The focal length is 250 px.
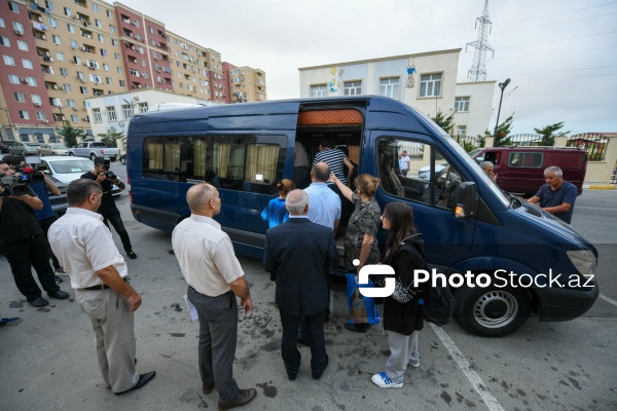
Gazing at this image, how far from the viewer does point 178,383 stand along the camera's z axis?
236 centimetres

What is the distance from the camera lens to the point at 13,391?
2.29 m

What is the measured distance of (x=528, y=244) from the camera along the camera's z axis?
2.61 m

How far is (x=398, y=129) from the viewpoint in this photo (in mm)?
3137

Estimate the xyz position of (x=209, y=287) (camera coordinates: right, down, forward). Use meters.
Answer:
(-0.74, 0.61, 1.87)

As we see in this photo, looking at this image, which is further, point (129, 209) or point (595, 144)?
point (595, 144)

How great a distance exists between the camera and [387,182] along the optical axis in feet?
10.7

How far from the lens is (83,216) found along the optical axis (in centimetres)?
191

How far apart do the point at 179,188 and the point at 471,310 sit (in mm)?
4998

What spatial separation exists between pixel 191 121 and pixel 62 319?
345 centimetres

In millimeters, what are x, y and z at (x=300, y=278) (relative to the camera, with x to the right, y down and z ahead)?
(-64, 607, 2088)

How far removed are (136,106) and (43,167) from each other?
36.1 metres

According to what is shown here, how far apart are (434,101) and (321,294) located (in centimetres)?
2077

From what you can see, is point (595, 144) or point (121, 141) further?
point (121, 141)

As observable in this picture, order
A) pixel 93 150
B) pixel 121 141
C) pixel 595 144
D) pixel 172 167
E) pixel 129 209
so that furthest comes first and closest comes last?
pixel 121 141 → pixel 93 150 → pixel 595 144 → pixel 129 209 → pixel 172 167

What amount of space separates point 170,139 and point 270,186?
2.55 meters

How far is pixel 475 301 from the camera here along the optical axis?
287cm

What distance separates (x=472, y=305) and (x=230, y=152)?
403 cm

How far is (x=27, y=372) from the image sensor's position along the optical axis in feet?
8.16

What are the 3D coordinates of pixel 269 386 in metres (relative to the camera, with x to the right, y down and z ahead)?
(-0.36, 1.67, 2.33)

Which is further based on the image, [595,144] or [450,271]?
[595,144]

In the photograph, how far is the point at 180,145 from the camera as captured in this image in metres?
4.82

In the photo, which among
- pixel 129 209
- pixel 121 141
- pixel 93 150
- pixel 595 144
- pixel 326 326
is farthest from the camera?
pixel 121 141
